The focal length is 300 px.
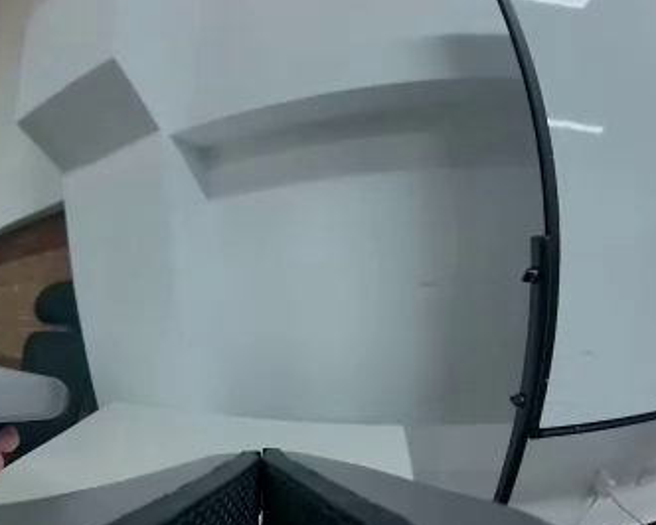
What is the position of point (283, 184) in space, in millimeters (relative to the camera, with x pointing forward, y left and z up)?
(759, 109, 201)

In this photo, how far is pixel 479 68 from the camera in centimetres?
55.2

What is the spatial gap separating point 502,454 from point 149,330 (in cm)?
102.8

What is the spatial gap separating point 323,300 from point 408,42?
0.612 m

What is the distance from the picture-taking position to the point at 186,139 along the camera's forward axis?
680 millimetres

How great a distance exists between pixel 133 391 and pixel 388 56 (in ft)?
3.349

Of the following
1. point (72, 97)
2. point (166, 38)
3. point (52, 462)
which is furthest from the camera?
point (166, 38)

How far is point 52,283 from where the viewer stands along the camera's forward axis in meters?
0.910

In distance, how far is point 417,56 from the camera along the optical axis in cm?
56.6

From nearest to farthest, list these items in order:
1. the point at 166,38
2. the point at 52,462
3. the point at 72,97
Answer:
the point at 52,462 < the point at 72,97 < the point at 166,38

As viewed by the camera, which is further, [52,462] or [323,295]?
[323,295]

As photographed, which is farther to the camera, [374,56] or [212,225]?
[212,225]

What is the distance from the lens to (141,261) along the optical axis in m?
0.634

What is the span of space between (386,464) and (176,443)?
0.417 meters

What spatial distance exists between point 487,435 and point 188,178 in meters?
1.052

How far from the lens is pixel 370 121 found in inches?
28.48

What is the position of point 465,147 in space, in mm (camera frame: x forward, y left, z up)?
(703, -332, 276)

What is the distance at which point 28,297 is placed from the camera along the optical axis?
36.85 inches

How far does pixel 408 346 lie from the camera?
741 millimetres

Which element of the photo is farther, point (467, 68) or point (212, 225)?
point (212, 225)

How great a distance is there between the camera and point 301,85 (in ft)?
1.954

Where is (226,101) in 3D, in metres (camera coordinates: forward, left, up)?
(0.615, 0.212, 0.368)

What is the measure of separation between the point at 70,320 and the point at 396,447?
112.4cm
